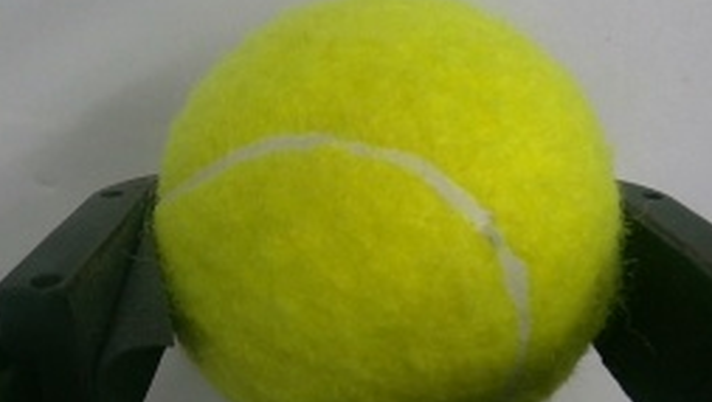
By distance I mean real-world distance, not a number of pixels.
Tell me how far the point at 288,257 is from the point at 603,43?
12.5cm

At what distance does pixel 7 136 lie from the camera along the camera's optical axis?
0.412 feet

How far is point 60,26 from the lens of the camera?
0.13 metres

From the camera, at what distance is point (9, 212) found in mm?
124

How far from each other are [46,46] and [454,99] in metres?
0.10

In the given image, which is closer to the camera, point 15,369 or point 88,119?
point 15,369

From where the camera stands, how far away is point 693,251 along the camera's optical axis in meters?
0.07

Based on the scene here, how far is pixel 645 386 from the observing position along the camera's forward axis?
7.3 centimetres

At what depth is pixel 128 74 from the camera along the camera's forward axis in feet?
0.43

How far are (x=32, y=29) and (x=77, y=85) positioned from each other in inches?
0.56

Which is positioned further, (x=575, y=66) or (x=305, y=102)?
(x=575, y=66)

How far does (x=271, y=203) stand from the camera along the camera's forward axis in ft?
0.20

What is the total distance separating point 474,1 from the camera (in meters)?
0.15

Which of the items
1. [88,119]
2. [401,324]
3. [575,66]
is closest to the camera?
[401,324]

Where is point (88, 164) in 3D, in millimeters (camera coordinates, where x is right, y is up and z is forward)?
(-56, 8, 129)

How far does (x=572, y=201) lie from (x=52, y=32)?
113 millimetres

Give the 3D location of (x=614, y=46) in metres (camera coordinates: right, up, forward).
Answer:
(0.064, 0.038, 0.157)

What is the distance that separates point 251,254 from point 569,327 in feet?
0.12

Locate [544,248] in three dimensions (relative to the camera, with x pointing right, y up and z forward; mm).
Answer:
(19, -5, 61)

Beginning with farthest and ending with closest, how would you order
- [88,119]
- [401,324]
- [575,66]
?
[575,66] > [88,119] > [401,324]

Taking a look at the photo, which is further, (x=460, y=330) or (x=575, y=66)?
(x=575, y=66)

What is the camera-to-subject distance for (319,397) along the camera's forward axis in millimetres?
63
